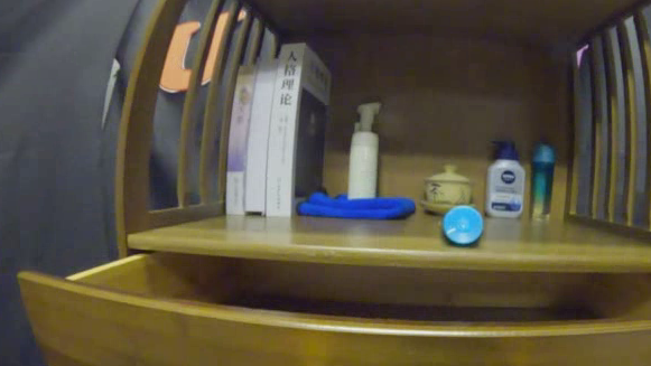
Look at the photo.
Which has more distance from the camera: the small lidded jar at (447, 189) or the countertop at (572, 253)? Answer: the small lidded jar
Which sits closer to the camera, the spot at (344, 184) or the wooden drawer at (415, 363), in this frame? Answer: the wooden drawer at (415, 363)
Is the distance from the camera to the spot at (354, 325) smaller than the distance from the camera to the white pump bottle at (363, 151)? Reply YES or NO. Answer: YES
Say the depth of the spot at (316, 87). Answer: ~21.4 inches
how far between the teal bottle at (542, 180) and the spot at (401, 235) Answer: ~14.3 inches
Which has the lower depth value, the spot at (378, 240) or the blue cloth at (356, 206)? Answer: the spot at (378, 240)
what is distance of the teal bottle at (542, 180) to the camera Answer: ~20.6 inches
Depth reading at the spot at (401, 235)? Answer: ~12.3 inches
